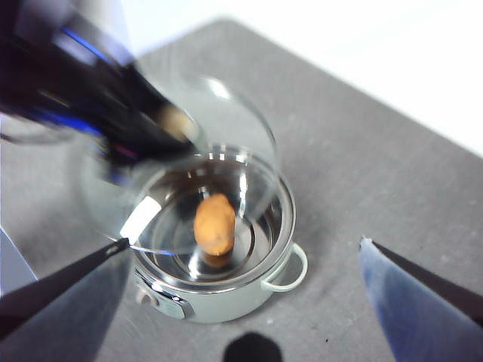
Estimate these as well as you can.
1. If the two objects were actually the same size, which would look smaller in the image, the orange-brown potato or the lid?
The lid.
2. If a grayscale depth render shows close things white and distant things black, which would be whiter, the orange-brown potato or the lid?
The orange-brown potato.
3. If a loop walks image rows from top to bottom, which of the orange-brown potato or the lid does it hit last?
The orange-brown potato.
